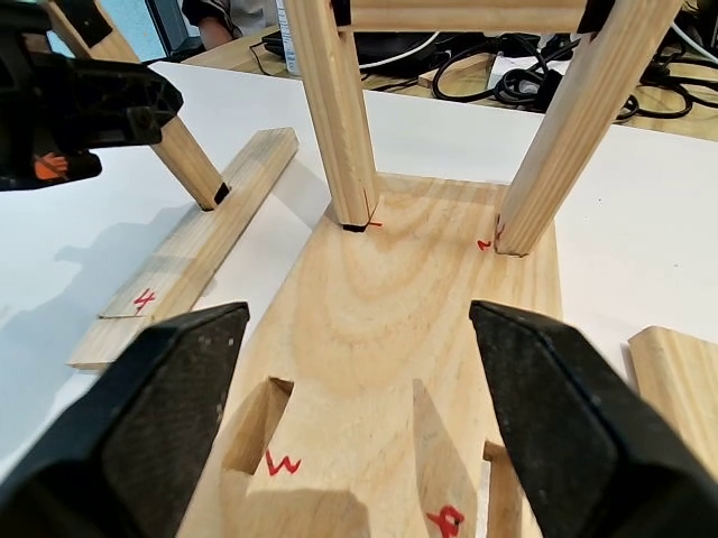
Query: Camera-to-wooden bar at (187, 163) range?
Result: 8.1 inches
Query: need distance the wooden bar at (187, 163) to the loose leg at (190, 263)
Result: 2.4 inches
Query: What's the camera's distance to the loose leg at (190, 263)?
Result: 7.8 inches
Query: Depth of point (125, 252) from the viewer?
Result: 9.5 inches
